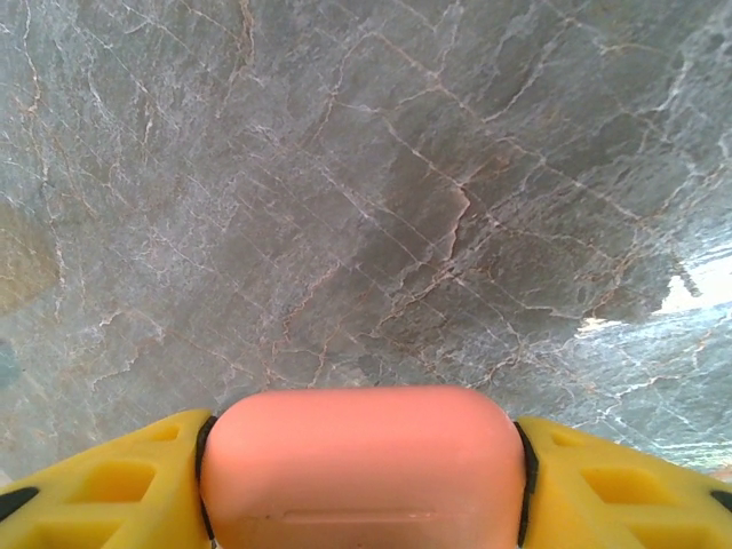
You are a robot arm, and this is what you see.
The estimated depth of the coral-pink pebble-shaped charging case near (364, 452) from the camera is 7.3 centimetres.
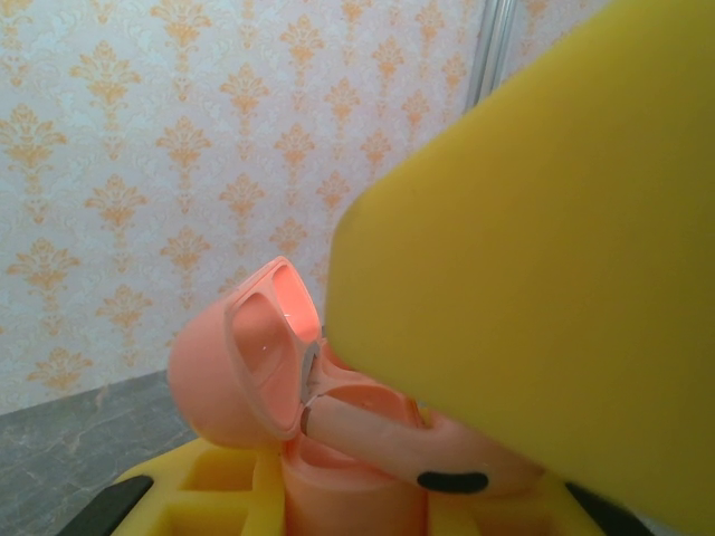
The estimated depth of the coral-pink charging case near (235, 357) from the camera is 5.2 centimetres.
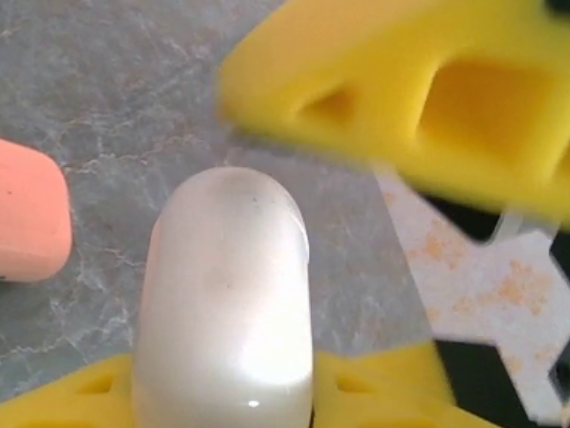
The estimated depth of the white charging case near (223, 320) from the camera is 6.3 centimetres.
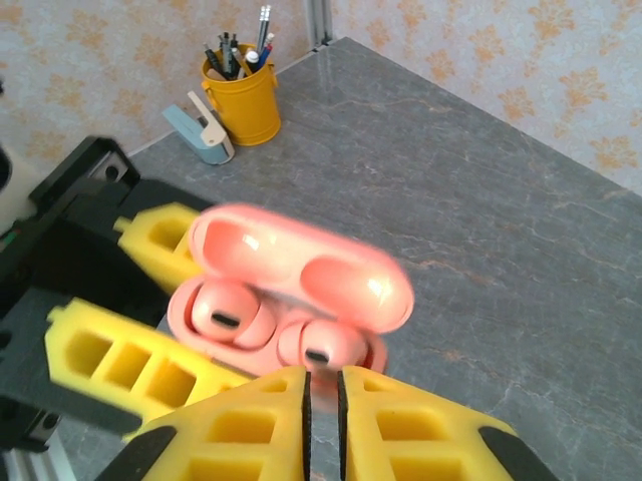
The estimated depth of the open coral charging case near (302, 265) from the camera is 10.0 centimetres.
